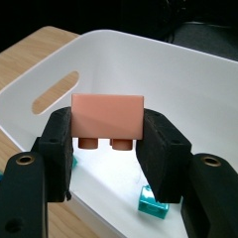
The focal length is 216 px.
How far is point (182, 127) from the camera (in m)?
0.28
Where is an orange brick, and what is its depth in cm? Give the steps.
Pixel: (106, 121)
Edges: (106, 138), (108, 94)
Apparent size = sqrt((108 - 106)**2 + (138 - 94)**2) = 44 px
True size ~ 2.0 cm
Distance from the camera = focal length * true size / apparent size = 216 * 2.0 / 44 = 9.8 cm
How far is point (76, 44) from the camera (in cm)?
26.9
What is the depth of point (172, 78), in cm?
25.0
